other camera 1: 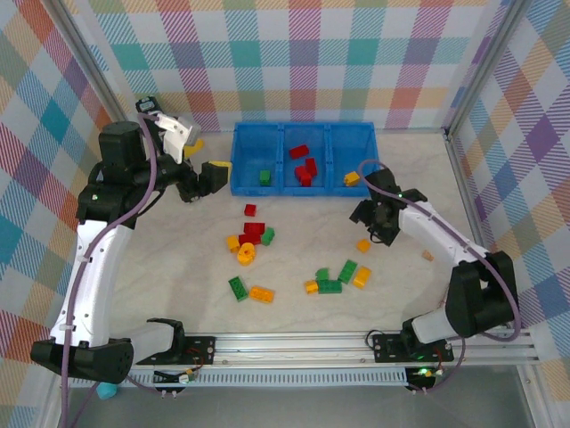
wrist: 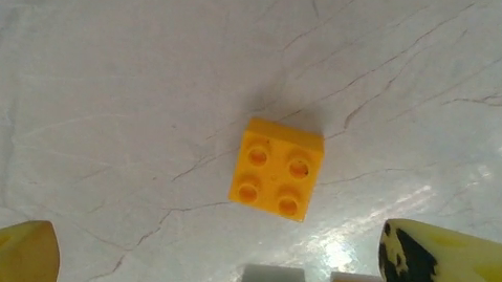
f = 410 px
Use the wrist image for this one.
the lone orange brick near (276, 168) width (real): 3 cm
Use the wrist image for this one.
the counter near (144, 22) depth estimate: 18 cm
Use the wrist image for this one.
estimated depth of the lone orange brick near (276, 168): 16 cm
